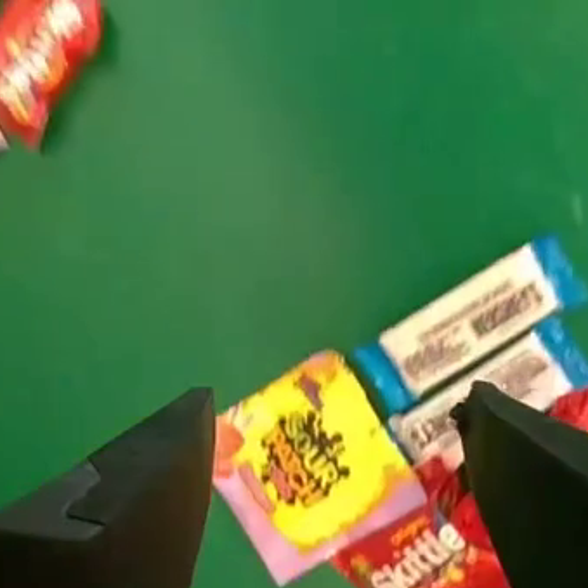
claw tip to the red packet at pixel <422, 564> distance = 16.2 cm
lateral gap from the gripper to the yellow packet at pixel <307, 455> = Left: 0.4 cm
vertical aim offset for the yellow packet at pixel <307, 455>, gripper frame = Down: 9.0 cm
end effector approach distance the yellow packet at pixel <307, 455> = 11.4 cm
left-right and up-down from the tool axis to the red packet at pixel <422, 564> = Right: 4.4 cm and down: 12.7 cm
